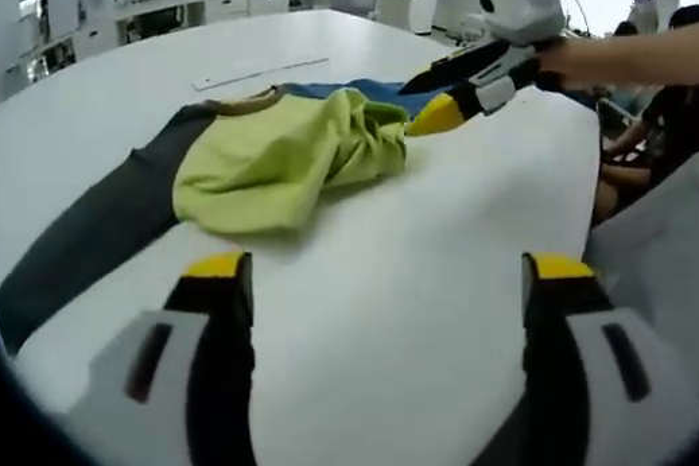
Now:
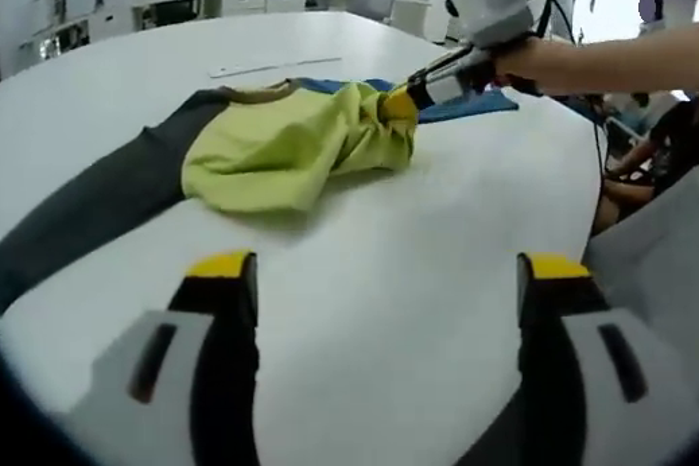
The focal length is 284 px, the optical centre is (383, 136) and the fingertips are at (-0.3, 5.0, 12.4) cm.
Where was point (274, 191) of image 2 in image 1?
[267, 209]
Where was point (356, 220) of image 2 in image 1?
[352, 232]
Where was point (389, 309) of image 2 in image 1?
[391, 319]
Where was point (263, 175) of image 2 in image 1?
[254, 192]
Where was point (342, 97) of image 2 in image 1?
[332, 105]
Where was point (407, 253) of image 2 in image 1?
[406, 262]
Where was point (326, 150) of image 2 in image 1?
[318, 162]
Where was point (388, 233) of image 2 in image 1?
[386, 243]
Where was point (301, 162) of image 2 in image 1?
[292, 175]
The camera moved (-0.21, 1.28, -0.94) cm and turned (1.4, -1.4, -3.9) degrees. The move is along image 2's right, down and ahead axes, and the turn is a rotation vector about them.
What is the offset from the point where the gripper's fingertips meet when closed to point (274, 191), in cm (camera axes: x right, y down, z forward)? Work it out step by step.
Match in image 1: (267, 209)
Lens distortion: too large to triangulate
Depth by eye: about 23.4 cm
Right of the camera: about -9.7 cm
Down from the camera: about 4.9 cm
Offset = (right, down, depth) - fingertips = (-9.7, 4.9, 23.4) - (-0.3, 5.0, 12.4) = (-9.4, -0.1, 11.0) cm
Between the fingers? no
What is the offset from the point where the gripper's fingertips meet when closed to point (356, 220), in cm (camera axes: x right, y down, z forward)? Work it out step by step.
Match in image 1: (352, 232)
Lens distortion: too large to triangulate
Depth by eye: about 24.5 cm
Right of the camera: about -2.5 cm
Down from the camera: about 7.5 cm
Offset = (right, down, depth) - fingertips = (-2.5, 7.5, 24.5) - (-0.3, 5.0, 12.4) = (-2.2, 2.5, 12.1) cm
Between the fingers? no
